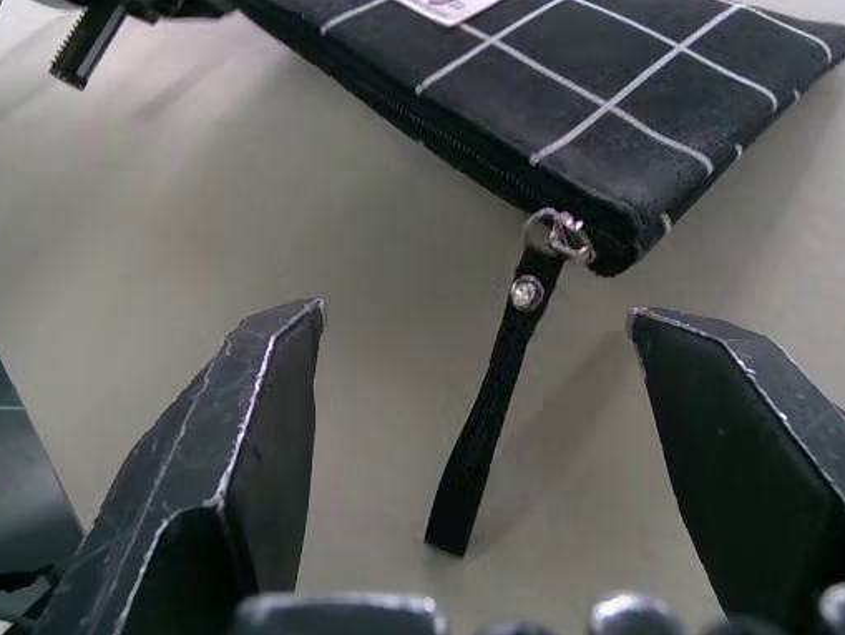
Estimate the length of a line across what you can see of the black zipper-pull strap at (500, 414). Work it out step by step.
Physical span ≈ 7.0 cm
Edges: (453, 554), (567, 217)
Apparent span = √((567 - 453)² + (554 - 217)²) = 356 px
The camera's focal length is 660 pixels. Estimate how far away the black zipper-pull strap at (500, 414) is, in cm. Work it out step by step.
Distance from the camera = focal length × physical span / apparent span = 660 × 7.0 / 356 = 13.0 cm
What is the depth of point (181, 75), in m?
0.29
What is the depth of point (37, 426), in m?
0.19
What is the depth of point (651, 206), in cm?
12.5
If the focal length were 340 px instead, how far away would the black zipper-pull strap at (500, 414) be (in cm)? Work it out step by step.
Distance from the camera = focal length × physical span / apparent span = 340 × 7.0 / 356 = 6.7 cm
